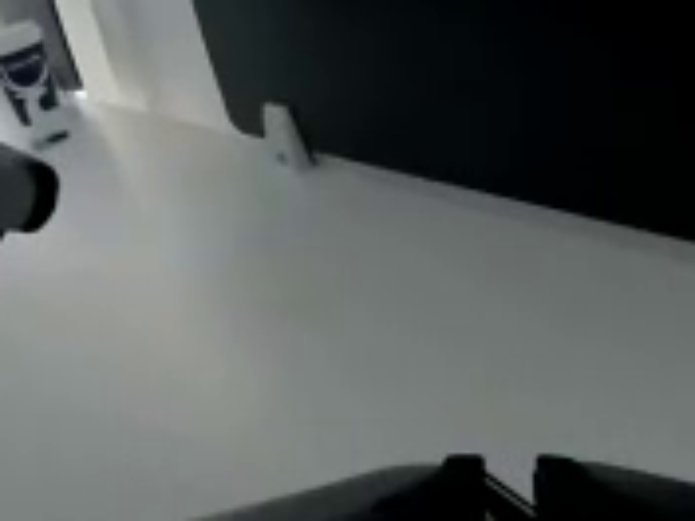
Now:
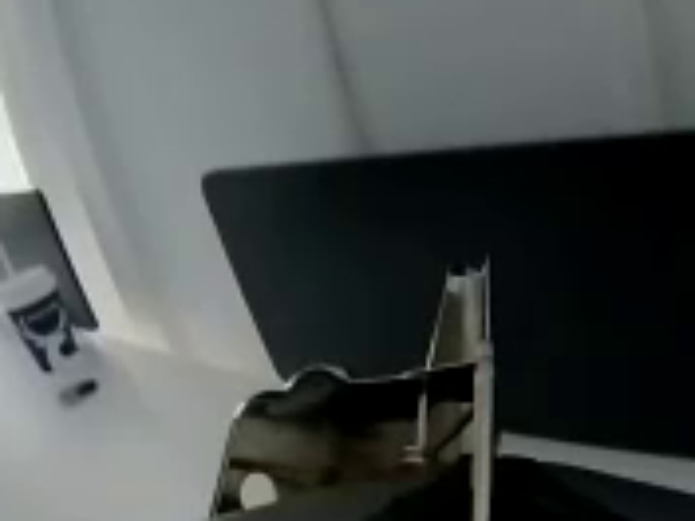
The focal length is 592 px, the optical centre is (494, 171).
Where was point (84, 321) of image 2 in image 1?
[69, 81]
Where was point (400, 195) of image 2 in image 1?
out of view
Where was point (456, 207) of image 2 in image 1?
out of view
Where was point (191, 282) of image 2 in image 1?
[176, 47]
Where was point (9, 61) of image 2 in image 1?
out of view
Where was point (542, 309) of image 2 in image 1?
[487, 24]
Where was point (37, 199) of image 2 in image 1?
out of view
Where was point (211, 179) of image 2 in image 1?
out of view
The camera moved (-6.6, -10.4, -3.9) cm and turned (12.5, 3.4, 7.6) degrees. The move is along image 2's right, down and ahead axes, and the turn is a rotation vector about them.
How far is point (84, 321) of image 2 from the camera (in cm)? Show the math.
Match in image 1: (69, 81)
Lens distortion: too large to triangulate
Estimated depth ≈ 80.4 cm
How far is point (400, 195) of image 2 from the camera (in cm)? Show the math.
Match in image 1: out of view, so can't triangulate
Estimated depth ≈ 42.0 cm
